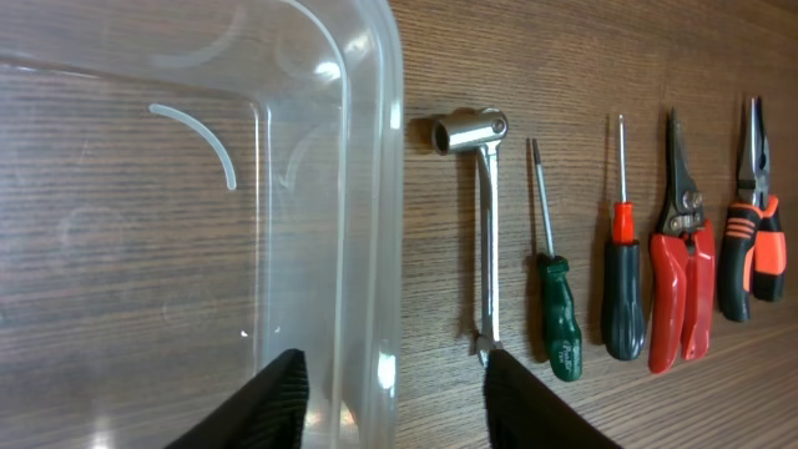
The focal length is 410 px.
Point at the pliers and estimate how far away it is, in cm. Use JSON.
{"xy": [754, 243], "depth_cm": 31.0}
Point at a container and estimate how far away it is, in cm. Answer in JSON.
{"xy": [192, 262], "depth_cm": 15.0}
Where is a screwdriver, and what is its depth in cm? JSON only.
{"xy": [561, 328], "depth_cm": 21.5}
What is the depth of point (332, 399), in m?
0.182
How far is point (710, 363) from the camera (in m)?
0.318
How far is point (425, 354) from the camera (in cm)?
20.0
